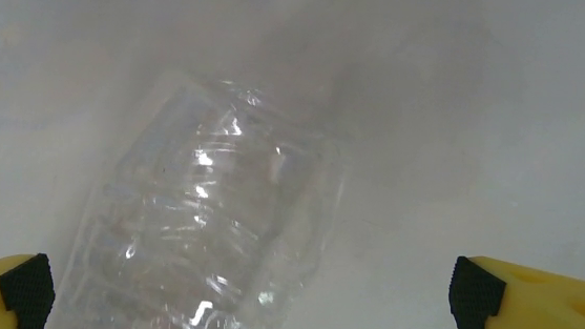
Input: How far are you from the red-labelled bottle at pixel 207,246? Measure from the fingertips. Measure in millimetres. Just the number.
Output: 68
